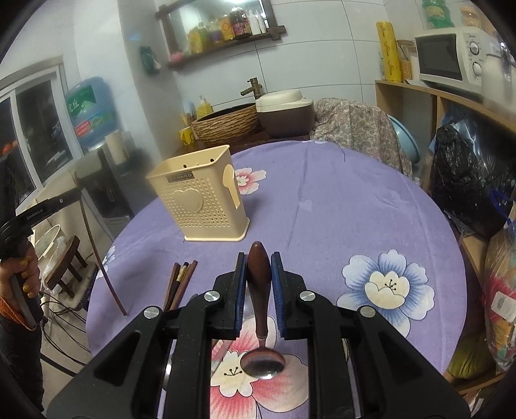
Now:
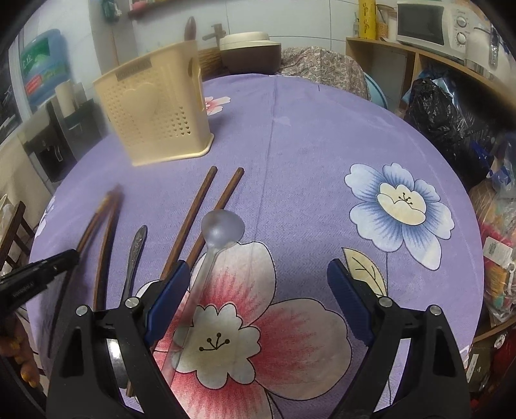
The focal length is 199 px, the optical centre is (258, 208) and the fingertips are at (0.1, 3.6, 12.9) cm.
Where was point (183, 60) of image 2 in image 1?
[219, 174]
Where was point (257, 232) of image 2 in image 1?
[270, 310]
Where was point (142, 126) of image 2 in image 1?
[191, 216]
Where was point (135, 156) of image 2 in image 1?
[187, 233]
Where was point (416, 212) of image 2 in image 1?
[397, 297]
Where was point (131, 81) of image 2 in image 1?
[179, 184]
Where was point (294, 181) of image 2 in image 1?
[303, 271]
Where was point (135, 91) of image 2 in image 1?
[183, 192]
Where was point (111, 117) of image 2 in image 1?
[166, 205]
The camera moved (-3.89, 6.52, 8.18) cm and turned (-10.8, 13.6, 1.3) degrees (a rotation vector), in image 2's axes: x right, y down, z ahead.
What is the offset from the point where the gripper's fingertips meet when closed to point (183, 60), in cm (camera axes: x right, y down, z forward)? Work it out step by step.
Same point in image 1: (219, 174)
Lens distortion: too large to triangulate
Depth by eye: about 15.9 cm
Right of the camera: about -8.1 cm
Down from the camera: about -16.0 cm
From the fingertips = (right, down, depth) - fingertips = (-8.1, -16.0, 15.9) - (0.1, 3.6, 12.9) = (-8.2, -19.6, 3.0) cm
Would closing now pinch that exact spot? no
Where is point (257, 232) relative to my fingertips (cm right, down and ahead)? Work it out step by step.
Same point in image 1: (270, 310)
Lens distortion: too large to triangulate
Depth by eye: about 16.7 cm
Right of the camera = (x - centre x) * depth / focal length = (257 - 258) * 16.7 / 199 = -0.1 cm
Down from the camera = (y - centre y) * depth / focal length = (232 - 208) * 16.7 / 199 = 2.0 cm
From the fingertips = (right, down, depth) - fingertips = (-0.1, 2.0, 16.7) - (0.1, 3.6, 12.9) = (-0.2, -1.6, 3.8) cm
Would closing now pinch that exact spot? no
